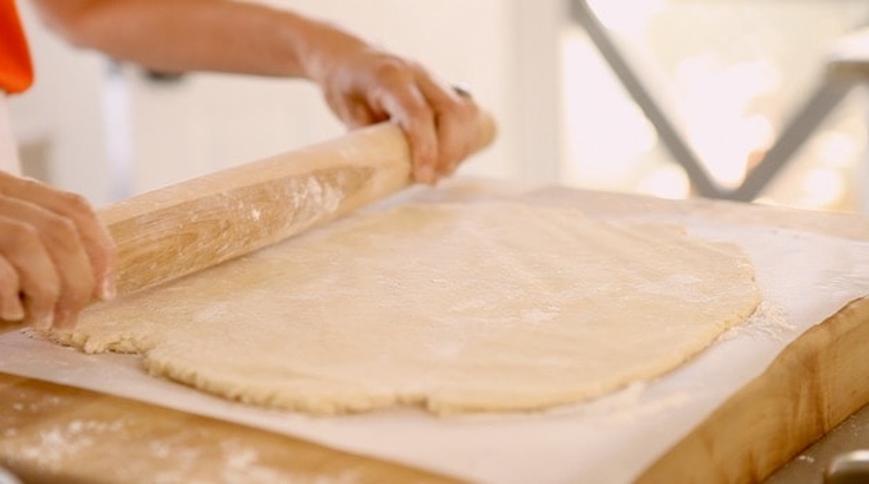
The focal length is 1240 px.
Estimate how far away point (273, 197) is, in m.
1.19
